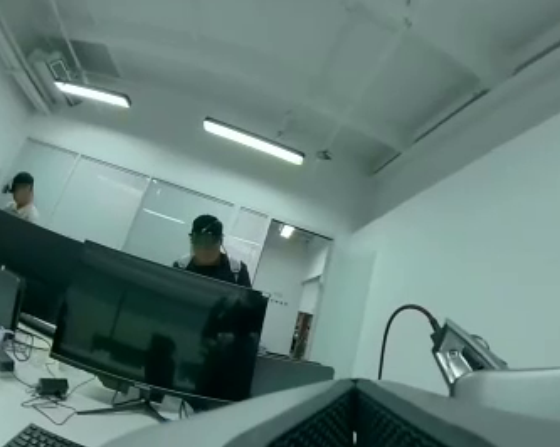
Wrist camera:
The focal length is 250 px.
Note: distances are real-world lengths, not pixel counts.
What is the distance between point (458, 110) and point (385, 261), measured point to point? approximately 174 cm
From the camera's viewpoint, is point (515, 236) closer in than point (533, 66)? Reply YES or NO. YES
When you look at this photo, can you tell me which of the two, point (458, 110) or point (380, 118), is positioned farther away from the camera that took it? point (380, 118)
